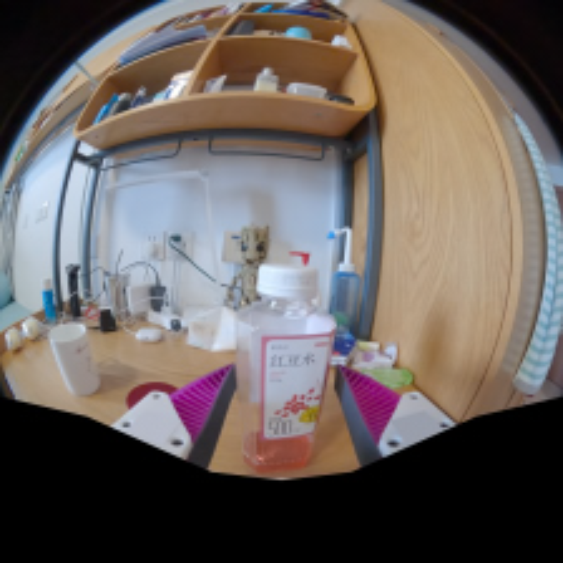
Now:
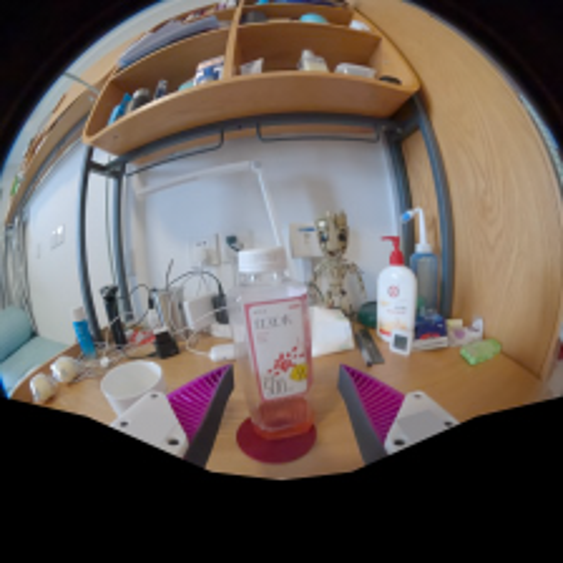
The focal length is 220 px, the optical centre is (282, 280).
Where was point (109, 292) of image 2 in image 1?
[72, 270]
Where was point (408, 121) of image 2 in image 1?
[359, 141]
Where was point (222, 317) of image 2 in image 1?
[156, 306]
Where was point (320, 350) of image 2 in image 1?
[222, 346]
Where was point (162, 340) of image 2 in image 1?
[104, 316]
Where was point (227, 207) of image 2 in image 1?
[177, 208]
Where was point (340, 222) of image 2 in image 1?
[262, 234]
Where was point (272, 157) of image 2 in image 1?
[224, 167]
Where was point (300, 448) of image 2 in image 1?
hidden
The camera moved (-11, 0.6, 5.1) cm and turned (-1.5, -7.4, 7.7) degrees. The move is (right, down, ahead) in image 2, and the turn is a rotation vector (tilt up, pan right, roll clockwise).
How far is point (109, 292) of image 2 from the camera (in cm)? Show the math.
Match in image 1: (72, 270)
Lens distortion: too large to triangulate
Depth ≈ 38.3 cm
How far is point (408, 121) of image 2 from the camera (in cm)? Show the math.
Match in image 1: (359, 141)
Lens distortion: too large to triangulate
Depth ≈ 35.0 cm
